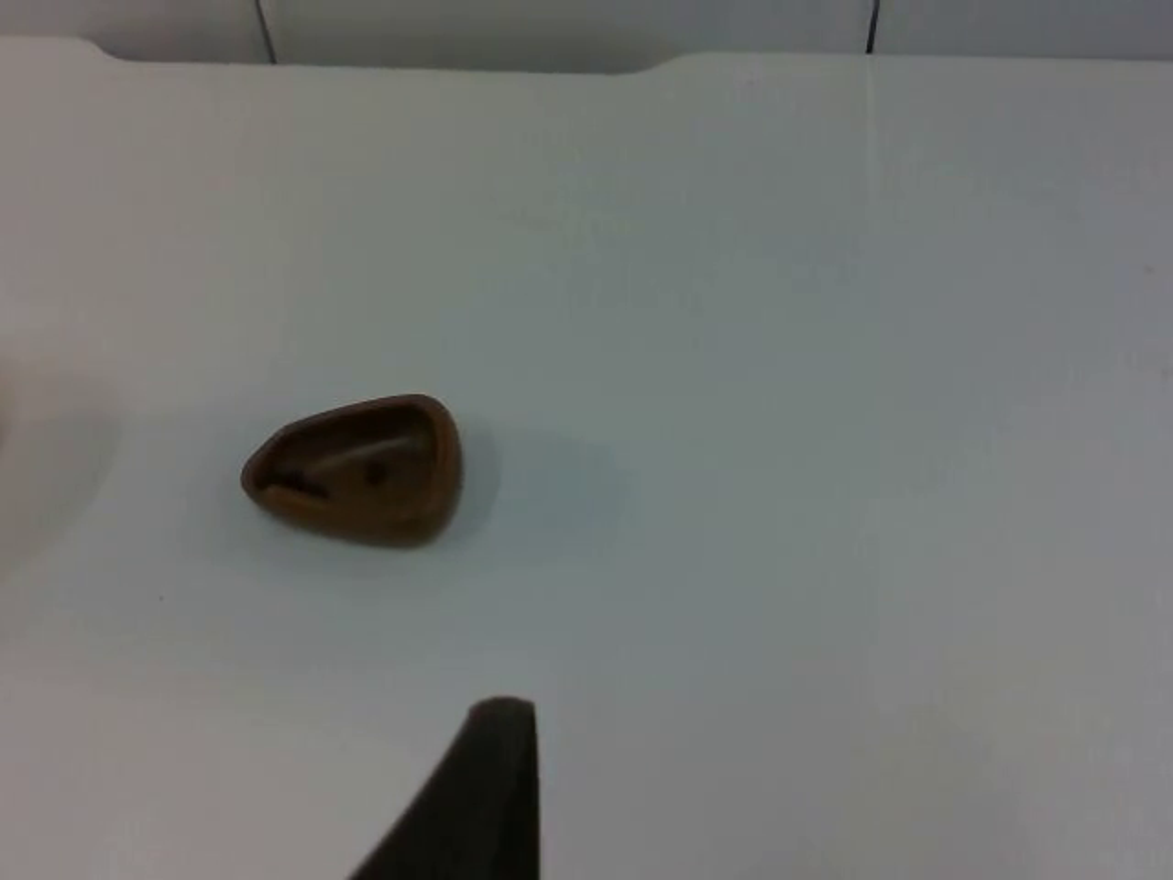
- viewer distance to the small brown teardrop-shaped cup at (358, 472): 499 millimetres
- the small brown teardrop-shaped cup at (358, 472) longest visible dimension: 97 millimetres
